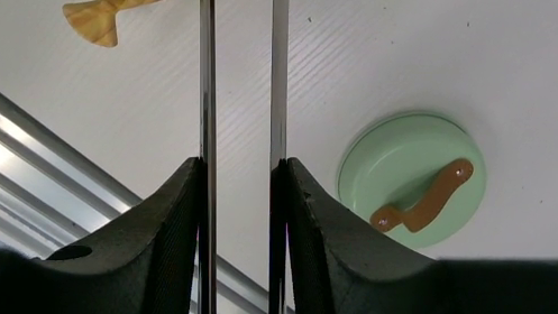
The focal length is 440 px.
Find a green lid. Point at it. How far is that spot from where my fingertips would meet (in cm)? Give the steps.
Where the fingertips would meet: pixel (241, 162), depth: about 14.9 cm
Green lid: pixel (395, 160), depth: about 30.5 cm
Forward = object depth - fingertip depth = 30.5 - 14.9 = 15.6 cm
Right of the fingertips: about 10.3 cm
Down from the fingertips: about 2.0 cm
Straight-line distance = sqrt(forward^2 + right^2 + down^2) = sqrt(15.6^2 + 10.3^2 + 2.0^2) = 18.8 cm
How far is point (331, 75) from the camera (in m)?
0.302
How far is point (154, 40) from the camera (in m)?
0.285
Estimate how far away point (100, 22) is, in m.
0.224
